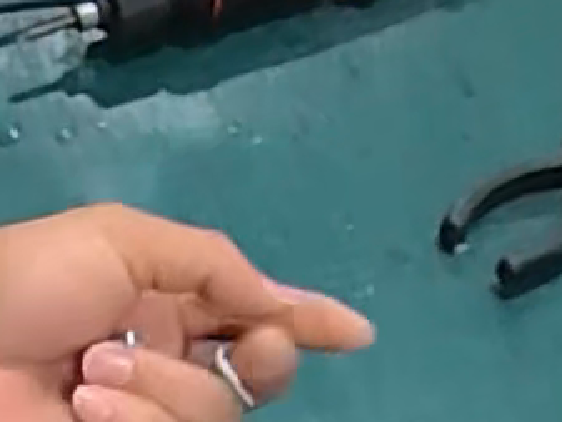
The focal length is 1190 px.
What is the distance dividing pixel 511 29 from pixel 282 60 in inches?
5.05

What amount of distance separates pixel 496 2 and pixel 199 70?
17.7 centimetres

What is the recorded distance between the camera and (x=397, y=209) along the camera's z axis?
521 millimetres

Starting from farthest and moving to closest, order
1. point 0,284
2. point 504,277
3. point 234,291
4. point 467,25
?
point 467,25 > point 504,277 > point 234,291 > point 0,284

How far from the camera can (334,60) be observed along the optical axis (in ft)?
1.906

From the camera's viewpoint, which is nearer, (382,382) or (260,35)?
(382,382)

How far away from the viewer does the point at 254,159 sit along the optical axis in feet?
1.735

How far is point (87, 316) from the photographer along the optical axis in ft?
1.165

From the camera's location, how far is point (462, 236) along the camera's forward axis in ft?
1.681

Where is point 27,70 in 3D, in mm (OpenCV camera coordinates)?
(-118, -65, 545)

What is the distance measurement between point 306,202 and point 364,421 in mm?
104

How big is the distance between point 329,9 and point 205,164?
4.91 inches

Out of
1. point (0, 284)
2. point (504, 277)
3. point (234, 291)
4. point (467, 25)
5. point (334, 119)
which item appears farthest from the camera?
point (467, 25)

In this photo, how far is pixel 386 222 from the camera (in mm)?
516

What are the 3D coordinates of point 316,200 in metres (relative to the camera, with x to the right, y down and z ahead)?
(0.015, -0.004, 0.515)

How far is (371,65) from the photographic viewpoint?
0.584 meters

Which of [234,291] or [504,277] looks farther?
[504,277]

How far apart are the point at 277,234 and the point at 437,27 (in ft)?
0.562

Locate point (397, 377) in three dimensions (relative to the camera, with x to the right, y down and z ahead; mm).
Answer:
(45, 64, 468)

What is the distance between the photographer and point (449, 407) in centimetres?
46.6

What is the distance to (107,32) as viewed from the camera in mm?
556

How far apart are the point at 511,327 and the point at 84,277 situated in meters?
0.205

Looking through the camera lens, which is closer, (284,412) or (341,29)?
(284,412)
